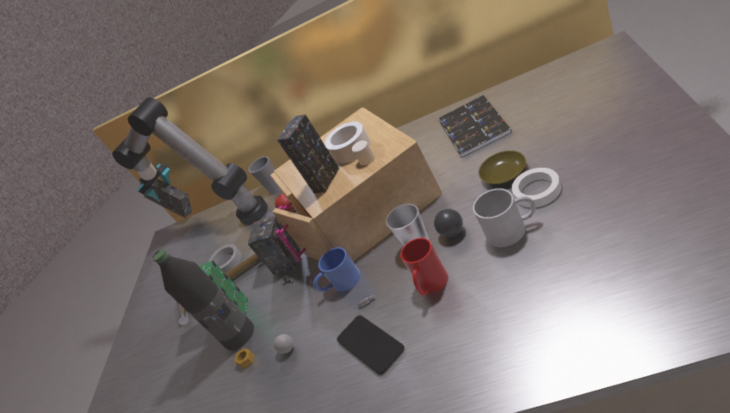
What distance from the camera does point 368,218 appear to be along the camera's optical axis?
4.540ft

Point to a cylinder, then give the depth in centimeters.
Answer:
[363,152], 135.6 centimeters

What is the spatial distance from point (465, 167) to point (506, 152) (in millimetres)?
117

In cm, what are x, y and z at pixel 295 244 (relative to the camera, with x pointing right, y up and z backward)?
(-18.7, -10.4, -154.1)

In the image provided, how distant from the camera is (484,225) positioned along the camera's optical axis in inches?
47.65

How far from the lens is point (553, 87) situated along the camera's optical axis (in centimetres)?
156.5

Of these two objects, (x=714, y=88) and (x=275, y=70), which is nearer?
(x=275, y=70)

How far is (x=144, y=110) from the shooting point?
5.210 ft

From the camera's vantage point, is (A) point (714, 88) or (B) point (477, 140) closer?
(B) point (477, 140)

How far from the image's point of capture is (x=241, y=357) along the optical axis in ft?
4.39

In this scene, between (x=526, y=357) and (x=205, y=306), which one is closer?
(x=526, y=357)

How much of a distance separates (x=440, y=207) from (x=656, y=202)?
48.4cm

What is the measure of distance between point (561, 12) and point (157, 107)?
122.3cm

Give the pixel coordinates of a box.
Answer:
(272, 245)

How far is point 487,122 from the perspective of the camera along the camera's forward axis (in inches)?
61.51

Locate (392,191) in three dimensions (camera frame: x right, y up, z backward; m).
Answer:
(0.066, 0.036, -1.382)

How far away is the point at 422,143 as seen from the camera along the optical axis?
165.7 centimetres

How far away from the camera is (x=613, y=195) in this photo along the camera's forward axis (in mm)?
1198

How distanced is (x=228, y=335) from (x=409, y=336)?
17.73 inches
